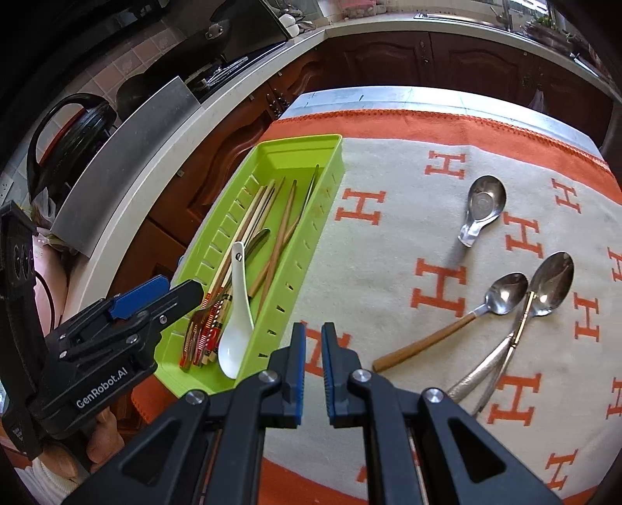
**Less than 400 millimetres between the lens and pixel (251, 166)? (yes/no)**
Yes

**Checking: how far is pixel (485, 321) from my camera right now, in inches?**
5.9 inches

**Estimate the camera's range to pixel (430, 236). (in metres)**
0.197 metres

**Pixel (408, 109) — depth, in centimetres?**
28.3 centimetres

